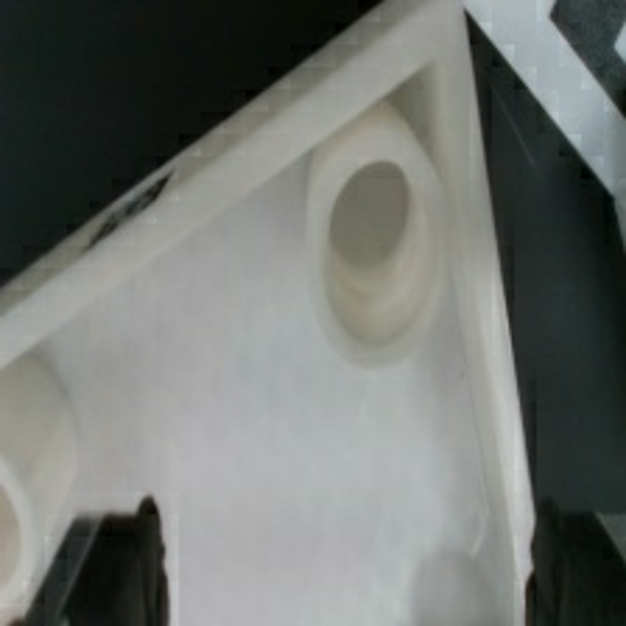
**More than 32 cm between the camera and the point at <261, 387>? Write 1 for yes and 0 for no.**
0

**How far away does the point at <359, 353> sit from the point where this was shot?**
10.8 cm

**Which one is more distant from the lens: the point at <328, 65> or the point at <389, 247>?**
The point at <389, 247>

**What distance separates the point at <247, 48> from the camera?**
12.1 cm

